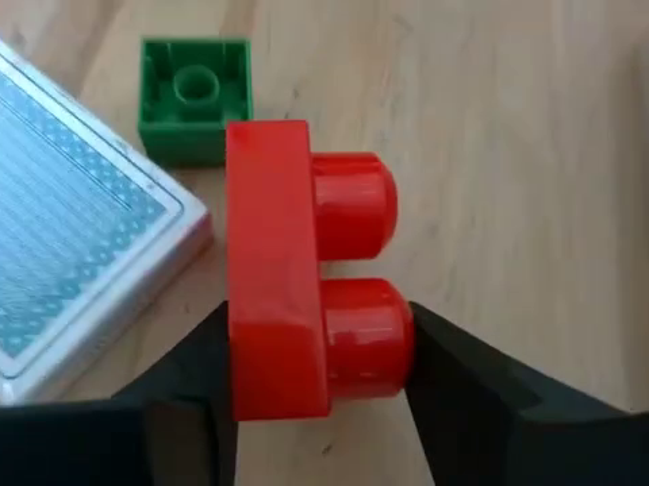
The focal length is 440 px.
**the camera and the red block at (304,292) less than 180 millimeters apart?**
yes

**which is nearer, the small green block at (195,81) or the surface at (477,425)**
the surface at (477,425)

**Range to the surface at (475,182)? Report lengths in mm.**
154 millimeters

**Check the photo: how much farther is the surface at (595,371) than the surface at (133,208)? Report lengths in mm.**
27 millimeters

**Can you tell how far the surface at (346,242) is from the camera? Report lengths in mm.**
105 millimeters

**The surface at (319,89) farther than the surface at (183,192) by? Report lengths in mm.**
41 millimeters

